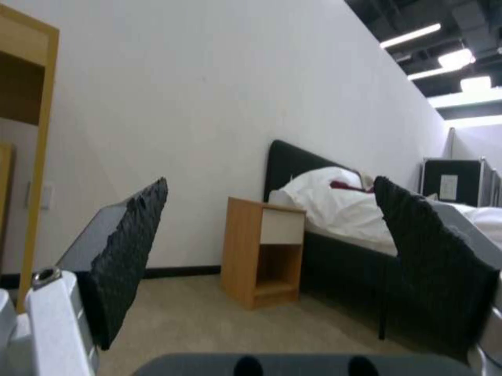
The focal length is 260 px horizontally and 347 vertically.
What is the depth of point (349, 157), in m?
2.69
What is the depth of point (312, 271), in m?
1.66
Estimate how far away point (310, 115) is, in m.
2.31
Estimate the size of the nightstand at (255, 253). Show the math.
Actual size ≈ 49.1 cm
Opposite edges: (223, 251), (301, 258)
Size in the image = √((301 - 223)² + (258 - 251)²) = 78 px
